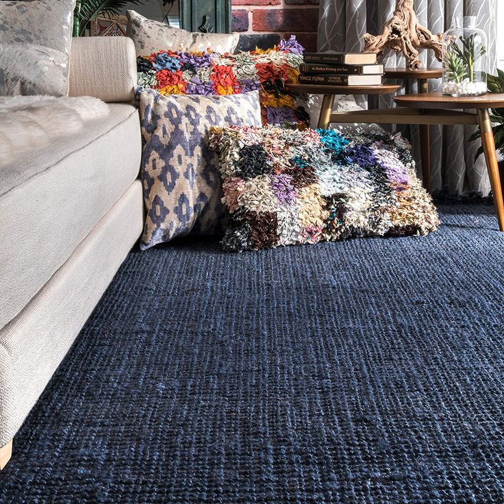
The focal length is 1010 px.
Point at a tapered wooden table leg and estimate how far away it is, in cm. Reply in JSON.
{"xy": [424, 143], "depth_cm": 321.3}
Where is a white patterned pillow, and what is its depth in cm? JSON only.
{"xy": [186, 161], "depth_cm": 272.0}
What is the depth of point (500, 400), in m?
1.957
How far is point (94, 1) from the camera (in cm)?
327.9
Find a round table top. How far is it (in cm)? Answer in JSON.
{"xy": [343, 90], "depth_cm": 290.0}
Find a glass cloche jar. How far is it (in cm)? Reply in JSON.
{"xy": [464, 59], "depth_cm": 283.7}
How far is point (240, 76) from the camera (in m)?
3.003
